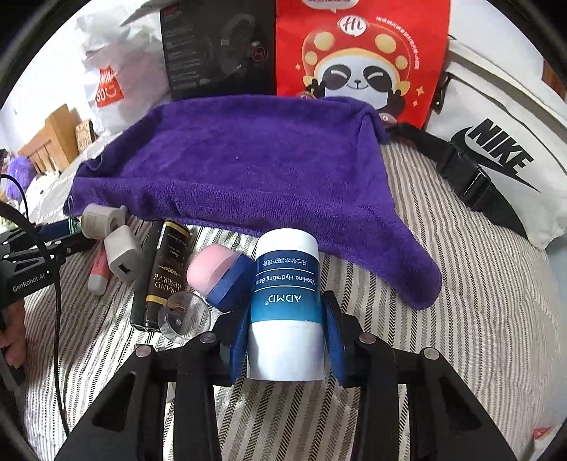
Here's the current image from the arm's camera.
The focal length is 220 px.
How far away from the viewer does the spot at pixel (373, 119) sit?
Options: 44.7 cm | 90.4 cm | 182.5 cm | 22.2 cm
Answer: 22.2 cm
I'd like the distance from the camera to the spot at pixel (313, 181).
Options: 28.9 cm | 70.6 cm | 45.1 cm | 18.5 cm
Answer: 18.5 cm
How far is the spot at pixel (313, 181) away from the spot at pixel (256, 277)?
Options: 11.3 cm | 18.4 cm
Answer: 11.3 cm
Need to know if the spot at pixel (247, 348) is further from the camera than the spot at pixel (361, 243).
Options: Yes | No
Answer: No
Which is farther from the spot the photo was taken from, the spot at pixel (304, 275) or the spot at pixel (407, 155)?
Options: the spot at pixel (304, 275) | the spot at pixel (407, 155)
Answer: the spot at pixel (407, 155)
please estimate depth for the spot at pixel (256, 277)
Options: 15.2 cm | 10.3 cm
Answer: 10.3 cm
